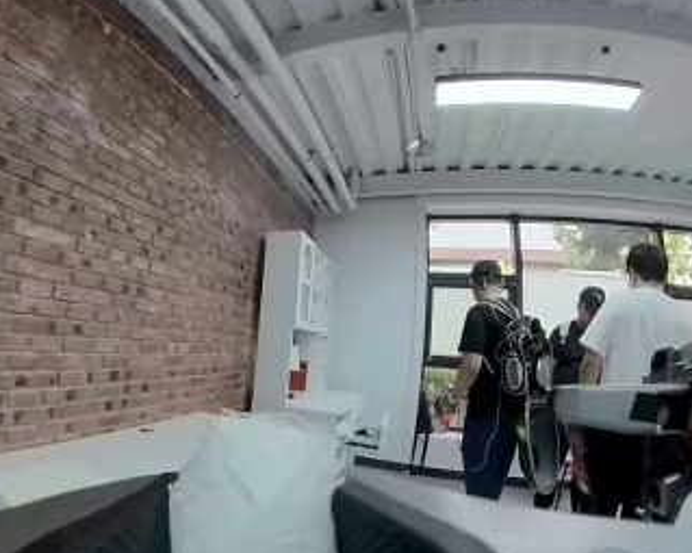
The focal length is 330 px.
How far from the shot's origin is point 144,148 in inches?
45.45

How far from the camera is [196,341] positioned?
1.490m

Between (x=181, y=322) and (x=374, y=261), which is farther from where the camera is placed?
(x=374, y=261)

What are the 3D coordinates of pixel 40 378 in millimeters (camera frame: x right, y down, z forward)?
(-906, 298, 674)

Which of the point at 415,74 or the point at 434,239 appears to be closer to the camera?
the point at 415,74

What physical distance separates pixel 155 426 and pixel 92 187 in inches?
39.23

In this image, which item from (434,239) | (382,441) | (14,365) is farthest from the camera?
(434,239)

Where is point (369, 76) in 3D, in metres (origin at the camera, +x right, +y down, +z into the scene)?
(0.214, -1.330, 2.114)

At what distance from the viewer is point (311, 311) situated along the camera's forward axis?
2395 mm

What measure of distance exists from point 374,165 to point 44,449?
10.999 ft

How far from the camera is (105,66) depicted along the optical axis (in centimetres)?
92.5

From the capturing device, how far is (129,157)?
1073mm

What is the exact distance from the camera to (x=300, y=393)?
2396 mm

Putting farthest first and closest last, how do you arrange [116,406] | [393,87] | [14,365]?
[393,87] > [116,406] > [14,365]

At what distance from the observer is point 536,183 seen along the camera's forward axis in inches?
126.11

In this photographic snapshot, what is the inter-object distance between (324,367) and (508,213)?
8.243ft

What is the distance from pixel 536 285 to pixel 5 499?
13.194ft

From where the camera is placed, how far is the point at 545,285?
3.361 metres

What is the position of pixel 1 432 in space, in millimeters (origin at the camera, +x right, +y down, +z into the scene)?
(-938, 431, 518)

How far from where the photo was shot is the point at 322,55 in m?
1.670

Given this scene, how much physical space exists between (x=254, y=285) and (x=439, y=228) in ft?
7.522

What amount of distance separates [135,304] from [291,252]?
116.0 centimetres

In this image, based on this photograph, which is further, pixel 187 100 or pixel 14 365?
pixel 187 100
